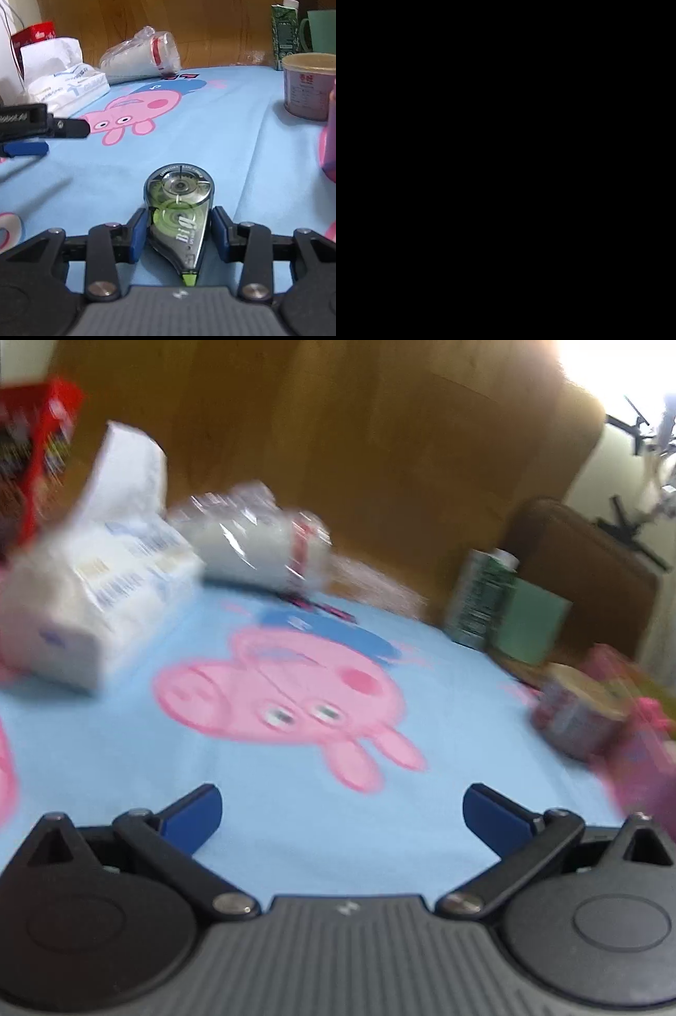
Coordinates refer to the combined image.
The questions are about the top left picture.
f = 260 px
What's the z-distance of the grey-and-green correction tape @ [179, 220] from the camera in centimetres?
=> The depth is 12.7cm.
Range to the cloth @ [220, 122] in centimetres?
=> Somewhere near 27.6cm.
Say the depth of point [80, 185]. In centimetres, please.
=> Maybe 23.9cm.
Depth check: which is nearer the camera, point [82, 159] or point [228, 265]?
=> Point [228, 265], I think.
